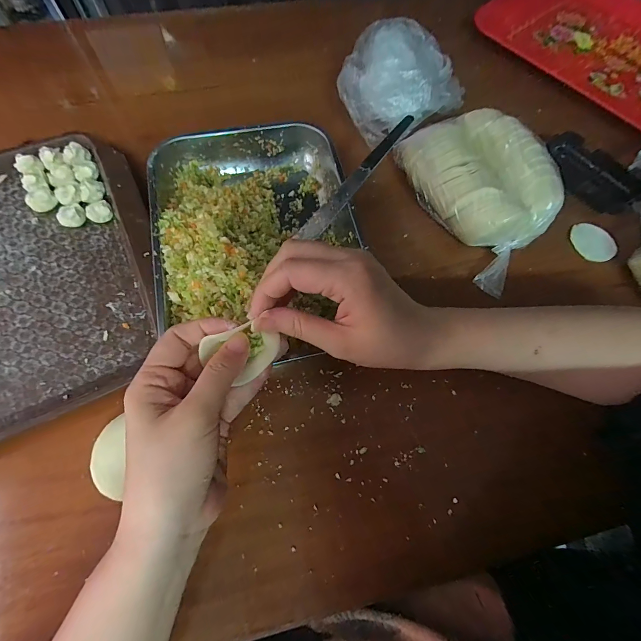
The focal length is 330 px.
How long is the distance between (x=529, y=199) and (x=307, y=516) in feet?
1.135

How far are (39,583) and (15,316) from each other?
0.710 feet

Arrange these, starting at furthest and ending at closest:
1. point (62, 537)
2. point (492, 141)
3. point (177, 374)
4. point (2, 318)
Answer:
point (492, 141) → point (2, 318) → point (62, 537) → point (177, 374)

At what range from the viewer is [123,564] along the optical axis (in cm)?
17.2

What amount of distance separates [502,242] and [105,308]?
1.284ft

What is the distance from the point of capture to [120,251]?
332 mm

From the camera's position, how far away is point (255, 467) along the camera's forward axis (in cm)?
26.6

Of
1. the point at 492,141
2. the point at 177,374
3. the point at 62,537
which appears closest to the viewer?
the point at 177,374

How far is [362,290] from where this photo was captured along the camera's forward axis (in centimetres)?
20.1

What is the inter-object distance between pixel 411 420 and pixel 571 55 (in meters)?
0.619

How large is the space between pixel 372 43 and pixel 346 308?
0.325 metres

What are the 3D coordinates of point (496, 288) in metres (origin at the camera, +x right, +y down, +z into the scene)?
(0.177, -0.033, 0.332)

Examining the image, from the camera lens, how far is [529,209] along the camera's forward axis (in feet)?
1.038

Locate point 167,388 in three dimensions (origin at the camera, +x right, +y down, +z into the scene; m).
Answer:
(-0.096, 0.043, 0.209)

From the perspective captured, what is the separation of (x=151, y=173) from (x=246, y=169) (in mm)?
102

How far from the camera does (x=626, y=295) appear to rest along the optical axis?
359mm

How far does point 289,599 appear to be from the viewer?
0.781 ft

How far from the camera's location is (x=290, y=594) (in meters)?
0.239

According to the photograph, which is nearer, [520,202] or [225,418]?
[225,418]

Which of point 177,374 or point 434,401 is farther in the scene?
point 434,401

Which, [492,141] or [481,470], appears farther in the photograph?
[492,141]

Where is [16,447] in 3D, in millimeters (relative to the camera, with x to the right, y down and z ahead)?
(-244, 102, 266)

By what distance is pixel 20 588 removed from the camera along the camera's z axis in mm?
239
